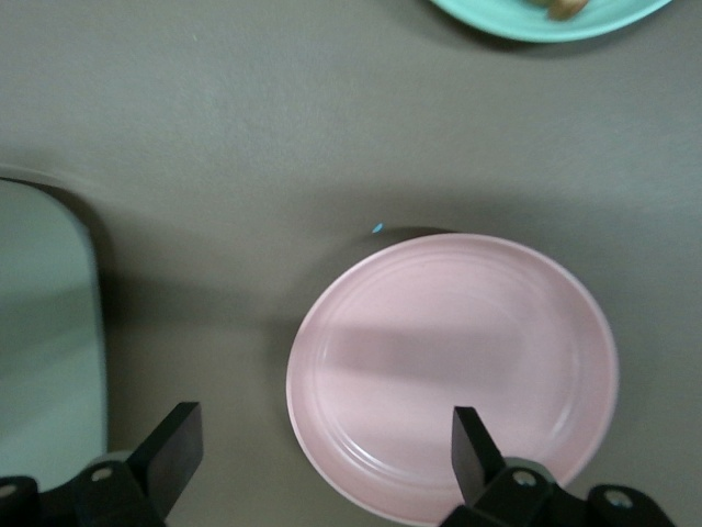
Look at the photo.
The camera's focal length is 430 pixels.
the blue plate @ 512,19 ahead of fingertips along the tool axis ... 7.3 centimetres
lateral correction for the pink plate @ 442,323 ... right
the blue plate @ 512,19 left or right of hand ... right
the blue plate @ 512,19 up/down offset (gripper frame) ... up 18.7 centimetres
end effector approach offset of the pink plate @ 442,323 ... 10.8 centimetres
